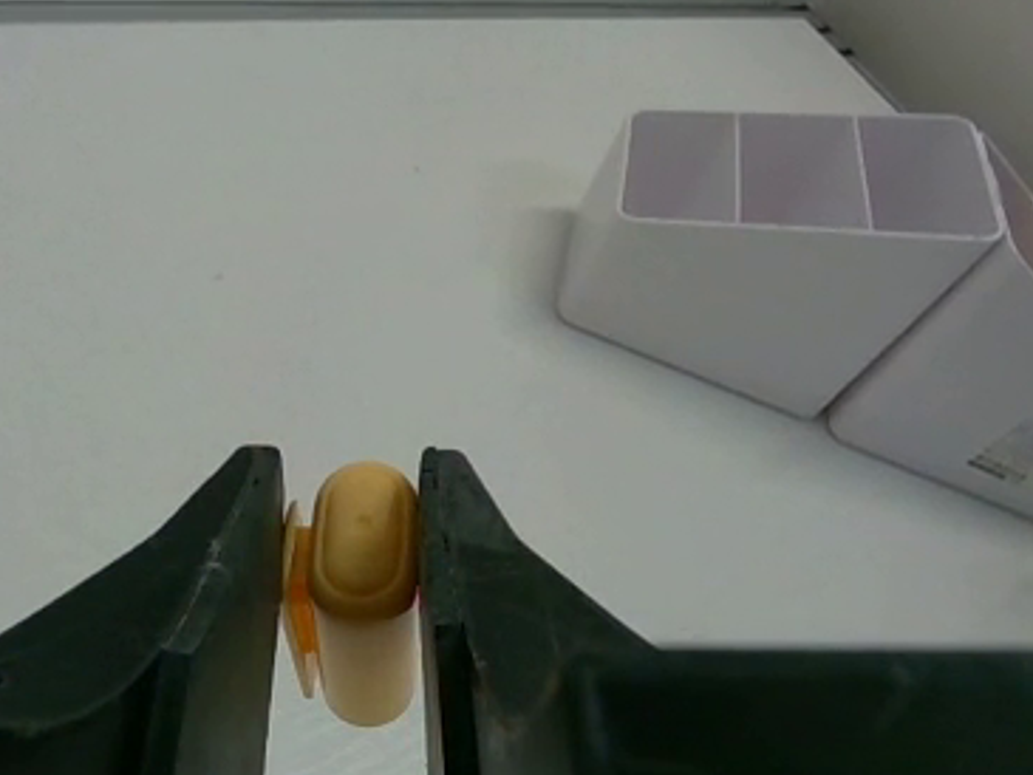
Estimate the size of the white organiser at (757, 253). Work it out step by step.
Physical span ≈ 17.2 cm
Edges: (568, 259), (970, 268)
Span in pixels = sqrt((970 - 568)^2 + (268 - 259)^2) = 402 px
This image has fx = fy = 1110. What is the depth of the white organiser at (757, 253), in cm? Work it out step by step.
Depth = focal length * physical span / span in pixels = 1110 * 17.2 / 402 = 47.5 cm
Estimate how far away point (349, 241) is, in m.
0.524
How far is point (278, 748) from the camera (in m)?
0.357
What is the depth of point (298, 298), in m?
0.490
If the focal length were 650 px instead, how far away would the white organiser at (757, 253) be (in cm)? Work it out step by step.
Depth = focal length * physical span / span in pixels = 650 * 17.2 / 402 = 27.8 cm
